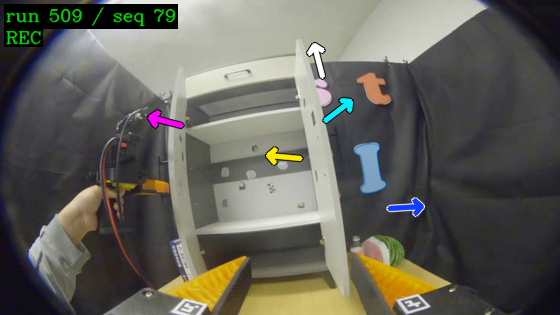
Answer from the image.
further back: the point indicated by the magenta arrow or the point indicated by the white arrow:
point indicated by the white arrow
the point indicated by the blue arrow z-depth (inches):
35.9
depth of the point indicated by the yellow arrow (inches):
38.1
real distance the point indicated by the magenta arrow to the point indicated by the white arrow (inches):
87.0
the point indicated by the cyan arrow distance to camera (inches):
41.3
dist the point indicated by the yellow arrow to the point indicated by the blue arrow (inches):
38.6
